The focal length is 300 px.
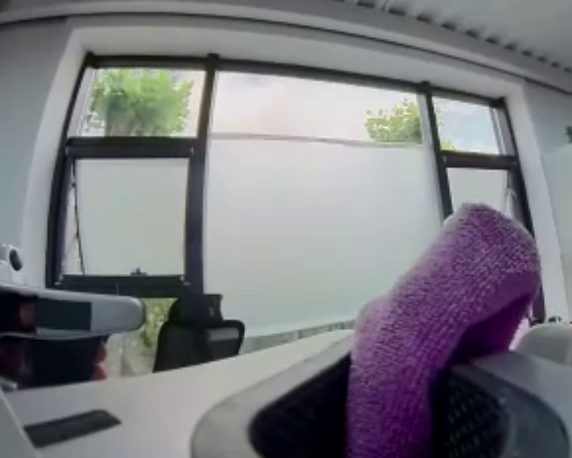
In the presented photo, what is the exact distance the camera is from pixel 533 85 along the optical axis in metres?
1.981

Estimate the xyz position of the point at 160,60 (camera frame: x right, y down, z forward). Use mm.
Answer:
(-956, -1140, 1992)

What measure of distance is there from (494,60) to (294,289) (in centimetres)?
243.1

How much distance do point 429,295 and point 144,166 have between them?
7.010 ft

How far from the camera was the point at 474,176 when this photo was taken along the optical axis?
2146 millimetres

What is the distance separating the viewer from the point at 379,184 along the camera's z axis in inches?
80.80

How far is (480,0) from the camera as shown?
4.756 feet

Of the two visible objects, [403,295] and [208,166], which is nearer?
[403,295]

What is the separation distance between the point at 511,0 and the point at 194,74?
7.902 feet

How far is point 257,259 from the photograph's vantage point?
192.0 cm

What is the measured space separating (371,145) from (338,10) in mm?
996

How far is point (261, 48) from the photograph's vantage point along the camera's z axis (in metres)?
1.900

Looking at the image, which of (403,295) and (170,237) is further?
(170,237)

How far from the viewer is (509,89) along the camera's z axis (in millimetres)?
2050

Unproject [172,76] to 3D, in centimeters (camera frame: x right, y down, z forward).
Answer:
(-85.2, -102.9, 201.5)

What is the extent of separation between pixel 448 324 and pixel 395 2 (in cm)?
236.2

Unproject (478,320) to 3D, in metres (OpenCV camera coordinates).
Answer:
(0.049, 0.027, 0.068)

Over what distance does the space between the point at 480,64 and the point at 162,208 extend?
8.799ft

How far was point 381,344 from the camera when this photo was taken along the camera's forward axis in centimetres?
7.1

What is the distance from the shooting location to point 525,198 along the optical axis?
204.9 cm

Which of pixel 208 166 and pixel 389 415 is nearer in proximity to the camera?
pixel 389 415
